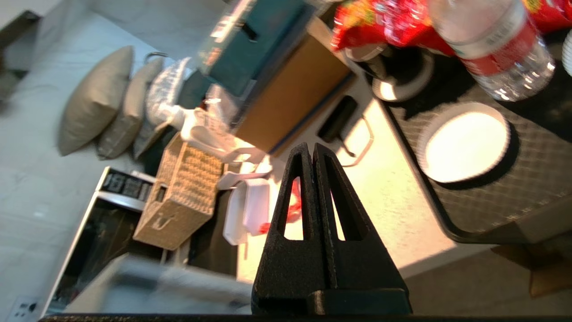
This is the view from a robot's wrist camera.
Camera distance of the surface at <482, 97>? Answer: It's about 0.408 metres away.
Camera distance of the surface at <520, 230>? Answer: It's about 0.325 metres away.
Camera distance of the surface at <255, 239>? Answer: It's about 0.678 metres away.
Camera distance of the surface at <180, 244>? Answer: It's about 1.005 metres away.
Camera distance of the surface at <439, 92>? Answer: It's about 0.470 metres away.
